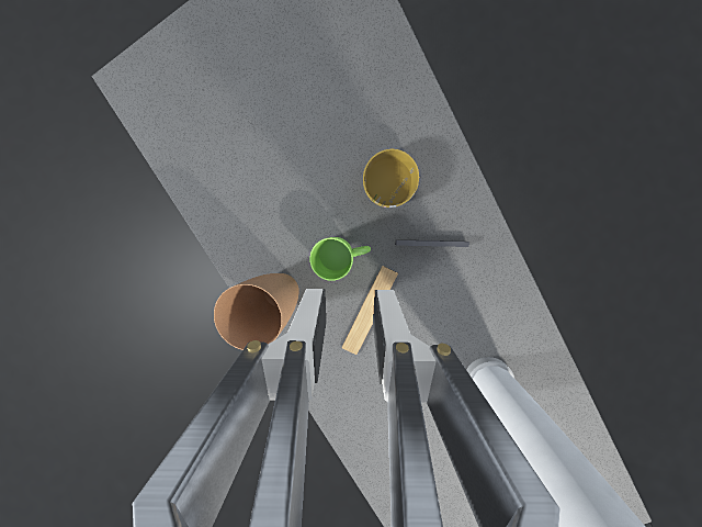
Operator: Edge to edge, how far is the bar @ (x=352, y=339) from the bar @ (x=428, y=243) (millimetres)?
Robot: 47
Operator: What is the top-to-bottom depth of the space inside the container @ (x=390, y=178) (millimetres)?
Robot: 38
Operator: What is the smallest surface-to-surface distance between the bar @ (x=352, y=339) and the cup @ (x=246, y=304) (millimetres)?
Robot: 119
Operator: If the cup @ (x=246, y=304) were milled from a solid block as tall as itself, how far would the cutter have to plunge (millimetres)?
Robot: 144
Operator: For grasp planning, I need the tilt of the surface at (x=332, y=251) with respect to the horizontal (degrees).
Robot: 0
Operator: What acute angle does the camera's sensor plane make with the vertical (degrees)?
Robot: 80
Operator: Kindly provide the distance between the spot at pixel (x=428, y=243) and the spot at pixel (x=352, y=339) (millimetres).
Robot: 238
